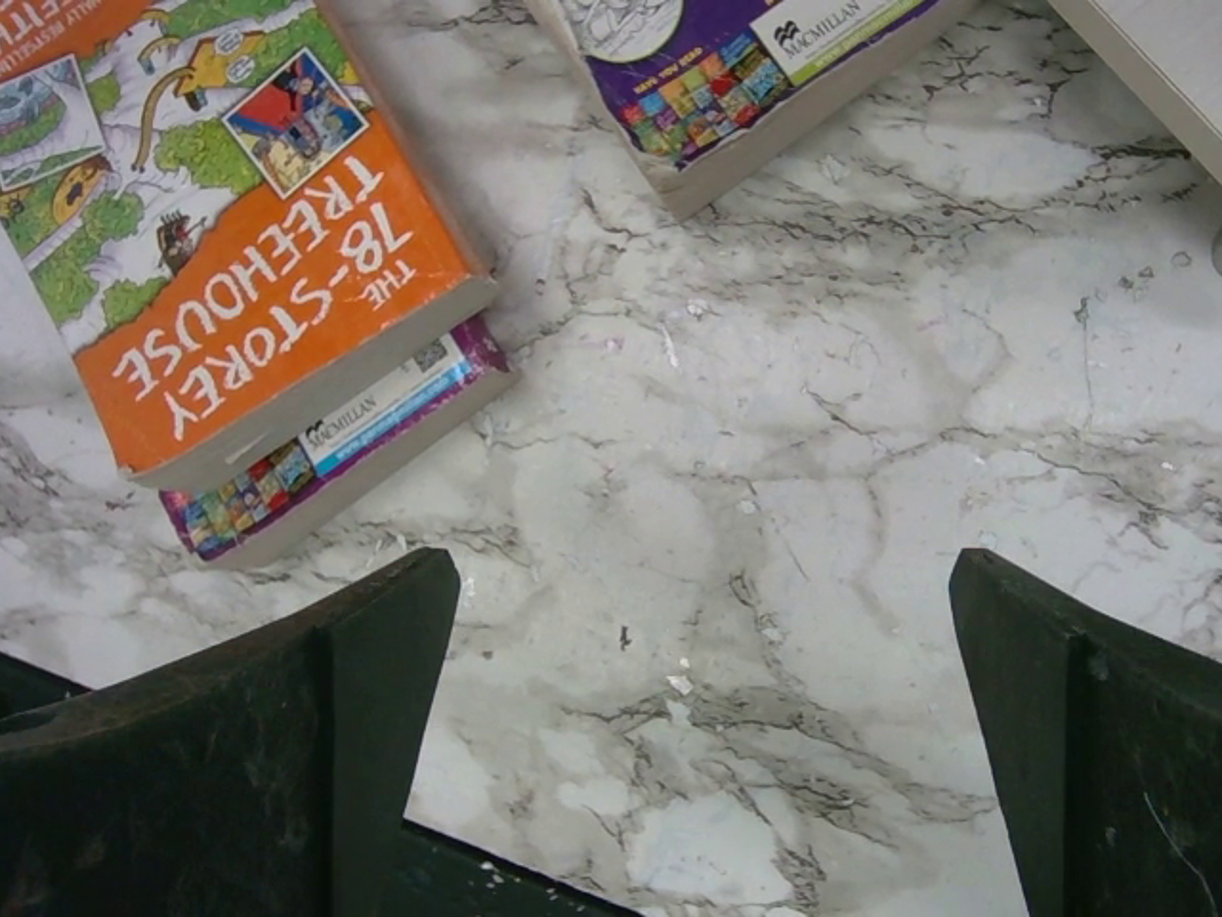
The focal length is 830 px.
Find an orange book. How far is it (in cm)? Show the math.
Location: (249, 258)
Opposite edges: (25, 264), (371, 93)
Size in the image = sqrt((371 - 25)^2 + (264 - 93)^2) = 386 px
Physical size: about 13.1 cm
Distance from the camera = focal length * physical size / size in the image = 830 * 13.1 / 386 = 28.2 cm
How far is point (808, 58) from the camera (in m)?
0.271
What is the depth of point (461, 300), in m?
0.275
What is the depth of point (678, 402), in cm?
30.0
